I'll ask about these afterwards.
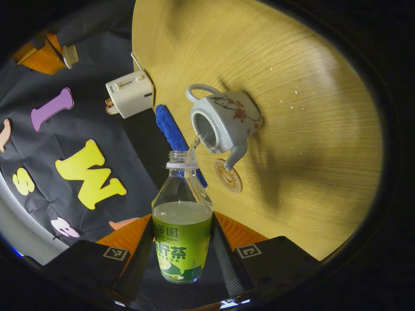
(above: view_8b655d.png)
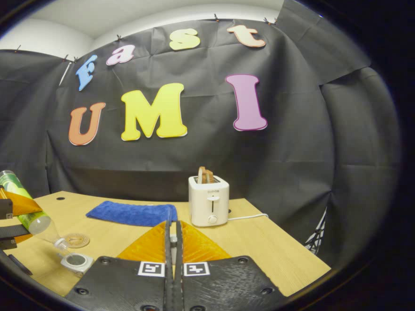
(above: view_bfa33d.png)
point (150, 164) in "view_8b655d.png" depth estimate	22.9 in
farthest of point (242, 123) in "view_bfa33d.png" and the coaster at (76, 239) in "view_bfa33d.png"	Point (242, 123) in "view_bfa33d.png"
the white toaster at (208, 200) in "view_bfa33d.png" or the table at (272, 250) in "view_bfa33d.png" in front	The table
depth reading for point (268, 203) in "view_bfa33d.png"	24.5 in
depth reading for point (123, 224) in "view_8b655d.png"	21.7 in
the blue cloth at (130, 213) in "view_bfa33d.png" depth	19.5 in
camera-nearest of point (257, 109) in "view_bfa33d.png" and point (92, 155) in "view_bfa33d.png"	Point (257, 109) in "view_bfa33d.png"
